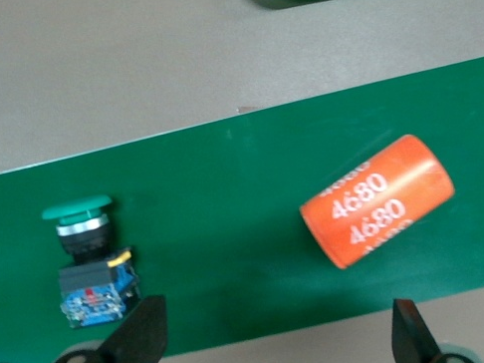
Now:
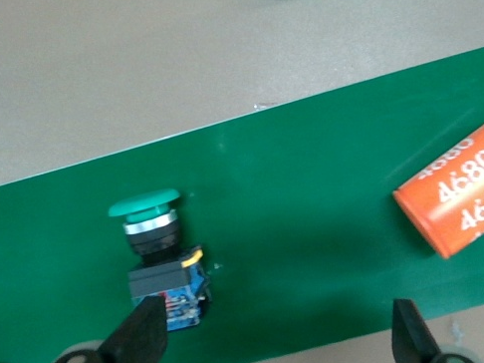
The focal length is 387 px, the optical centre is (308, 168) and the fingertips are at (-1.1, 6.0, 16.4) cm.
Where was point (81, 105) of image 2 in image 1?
[74, 101]
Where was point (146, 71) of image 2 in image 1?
[137, 72]
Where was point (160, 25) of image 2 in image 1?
[151, 30]
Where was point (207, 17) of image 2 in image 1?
[196, 24]
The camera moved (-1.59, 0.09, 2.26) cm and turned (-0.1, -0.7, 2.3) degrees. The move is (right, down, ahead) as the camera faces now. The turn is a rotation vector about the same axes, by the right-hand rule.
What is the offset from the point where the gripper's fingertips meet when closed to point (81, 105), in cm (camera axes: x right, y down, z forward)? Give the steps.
Same point in image 1: (74, 101)
Lens distortion: small
Corrected for the turn = (74, 101) rotated by (0.1, 0.7, -2.3) degrees = (78, 110)
Disparity in y = 110 - 105 = 5 px, too small to triangulate
Depth: about 30.8 cm
Right of the camera: about -18.3 cm
Down from the camera: about -5.1 cm
Offset = (right, down, depth) - fingertips = (-18.3, -5.1, 30.8) - (-1.1, 6.0, 16.4) = (-17.2, -11.1, 14.4) cm
Between the fingers? no
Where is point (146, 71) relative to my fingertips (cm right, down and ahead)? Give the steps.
Same point in image 1: (137, 72)
Lens distortion: small
Corrected for the turn = (137, 72) rotated by (0.1, 0.7, -2.3) degrees = (139, 79)
Disparity in y = 79 - 71 = 8 px, too small to triangulate
Depth: about 30.5 cm
Right of the camera = (x - centre x) * depth / focal length = (146 - 308) * 30.5 / 387 = -12.8 cm
Down from the camera = (y - centre y) * depth / focal length = (71 - 168) * 30.5 / 387 = -7.6 cm
Offset = (right, down, depth) - fingertips = (-12.8, -7.6, 30.5) - (-1.1, 6.0, 16.4) = (-11.7, -13.6, 14.1) cm
Between the fingers? no
